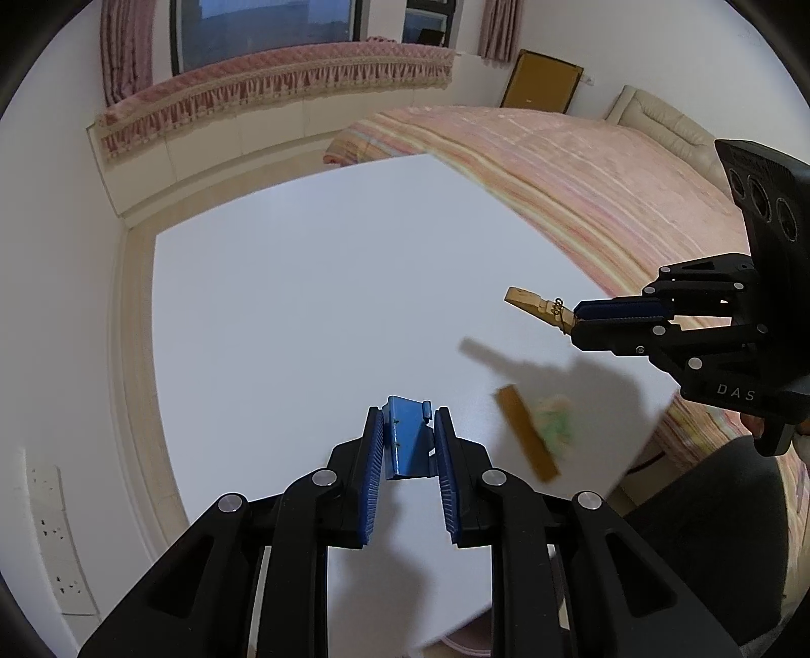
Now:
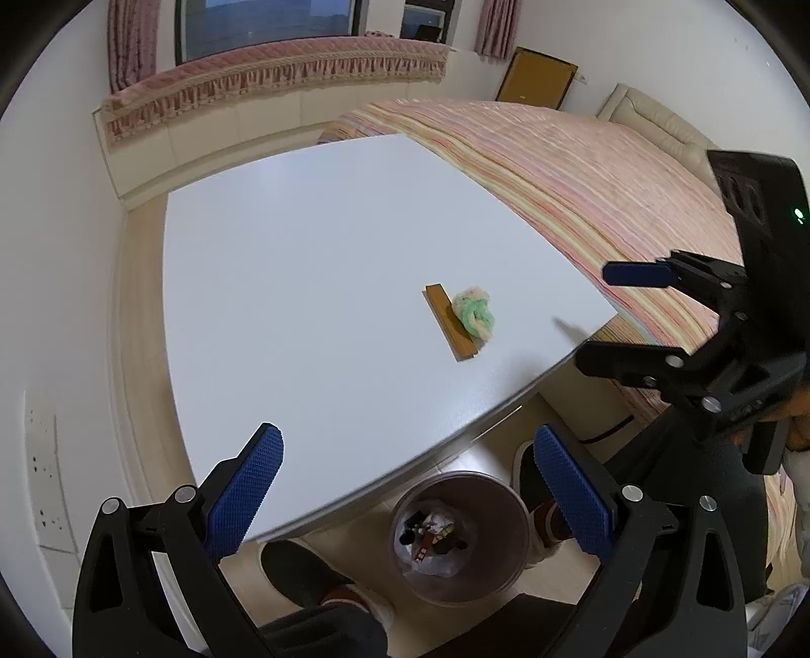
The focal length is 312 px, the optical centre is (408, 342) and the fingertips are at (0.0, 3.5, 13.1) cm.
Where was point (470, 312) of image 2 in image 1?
[554, 430]
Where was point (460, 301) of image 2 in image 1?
[545, 417]
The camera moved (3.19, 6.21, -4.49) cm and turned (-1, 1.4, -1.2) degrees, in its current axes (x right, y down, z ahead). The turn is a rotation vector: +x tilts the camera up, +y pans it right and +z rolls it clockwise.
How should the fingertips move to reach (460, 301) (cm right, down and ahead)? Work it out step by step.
In image 1: (545, 417)
Lens distortion: small
With the camera's turn undone = (545, 417) rotated by (1, -1.4, 1.2) degrees = (534, 413)
Parallax in y = 413 − 301 = 112 px
Pixels from centre = 413 − 342 = 71 px
Depth = (focal length × move down − pixels from centre × move ahead) / parallax = (312 × 6.21 − 71 × (-4.49)) / 112 = (1937.52 − (-318.79)) / 112 = 2256.31 / 112 = 20.1 cm
Right of the camera = (x − centre x) × depth / focal length = (460 − 408) × 20.1 / 312 = 3.4 cm
Down from the camera = (y − centre y) × depth / focal length = (301 − 342) × 20.1 / 312 = -2.6 cm
Offset = (right, down, depth) − fingertips = (3.4, -2.6, 20.1) − (0.0, 3.5, 13.1) = (3.4, -6.1, 7.0) cm
Between the fingers? no
